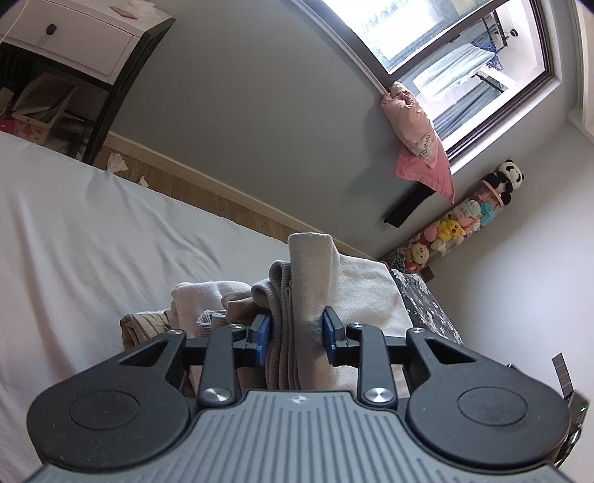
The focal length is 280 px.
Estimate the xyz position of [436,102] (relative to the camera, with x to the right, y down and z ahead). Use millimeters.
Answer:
(1283, -1332, 2107)

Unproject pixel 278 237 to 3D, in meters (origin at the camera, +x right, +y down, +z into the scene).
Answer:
(-0.118, -0.040, 1.524)

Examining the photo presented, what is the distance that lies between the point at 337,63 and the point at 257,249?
2.967ft

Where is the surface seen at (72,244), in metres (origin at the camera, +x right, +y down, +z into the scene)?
(-0.259, 0.000, 0.237)

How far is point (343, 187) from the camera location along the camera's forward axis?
153.2cm

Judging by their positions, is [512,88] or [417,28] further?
[512,88]

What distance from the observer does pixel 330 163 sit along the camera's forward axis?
137.2cm

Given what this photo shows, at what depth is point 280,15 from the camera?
737 millimetres

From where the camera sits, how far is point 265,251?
1.709 ft

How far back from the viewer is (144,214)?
1.137 feet

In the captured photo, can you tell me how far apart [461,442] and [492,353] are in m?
2.164

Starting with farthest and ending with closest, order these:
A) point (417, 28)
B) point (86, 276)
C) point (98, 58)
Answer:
point (417, 28) > point (98, 58) > point (86, 276)

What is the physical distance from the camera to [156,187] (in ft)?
3.456

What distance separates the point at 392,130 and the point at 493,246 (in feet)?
4.217

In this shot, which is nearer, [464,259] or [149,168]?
[149,168]

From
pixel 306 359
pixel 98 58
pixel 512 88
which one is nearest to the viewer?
pixel 306 359

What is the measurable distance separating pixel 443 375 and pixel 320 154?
4.410 ft

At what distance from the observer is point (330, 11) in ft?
2.558

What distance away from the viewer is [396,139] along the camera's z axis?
4.373ft

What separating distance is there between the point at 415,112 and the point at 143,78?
1172 millimetres

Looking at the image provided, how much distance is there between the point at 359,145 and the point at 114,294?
4.307ft

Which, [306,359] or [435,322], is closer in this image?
[306,359]

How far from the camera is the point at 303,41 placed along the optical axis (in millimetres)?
842
